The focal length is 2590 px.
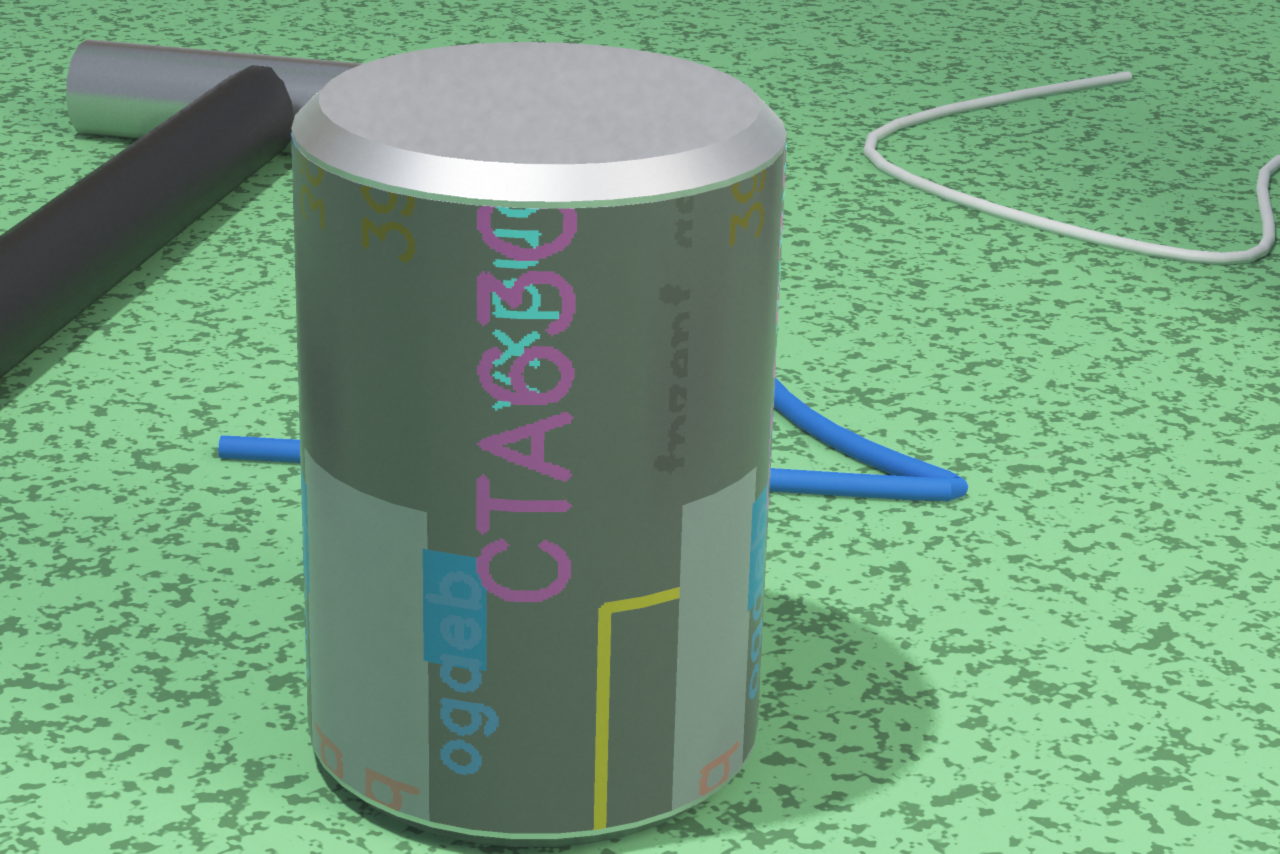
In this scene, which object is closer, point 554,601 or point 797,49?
point 554,601

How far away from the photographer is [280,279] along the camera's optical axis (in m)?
0.632

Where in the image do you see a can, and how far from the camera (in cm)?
(535,433), 36.8 cm

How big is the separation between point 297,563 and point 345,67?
0.257m

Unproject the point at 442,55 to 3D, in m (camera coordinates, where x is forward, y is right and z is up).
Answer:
(0.408, -0.031, 0.059)

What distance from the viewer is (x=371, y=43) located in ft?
2.753

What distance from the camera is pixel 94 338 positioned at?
0.592m

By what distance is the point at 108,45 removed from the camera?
728mm

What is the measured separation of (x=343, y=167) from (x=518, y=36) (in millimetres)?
496

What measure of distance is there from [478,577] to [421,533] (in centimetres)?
1.1

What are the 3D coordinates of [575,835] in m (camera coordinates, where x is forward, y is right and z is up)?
(0.395, -0.010, -0.062)

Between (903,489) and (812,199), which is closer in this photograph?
(903,489)

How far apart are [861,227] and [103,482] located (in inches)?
9.42

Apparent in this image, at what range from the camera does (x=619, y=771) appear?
0.393 meters

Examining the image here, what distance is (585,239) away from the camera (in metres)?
0.357

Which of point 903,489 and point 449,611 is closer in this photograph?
point 449,611

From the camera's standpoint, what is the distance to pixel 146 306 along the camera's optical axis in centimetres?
61.2

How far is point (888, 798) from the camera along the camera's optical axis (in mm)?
416
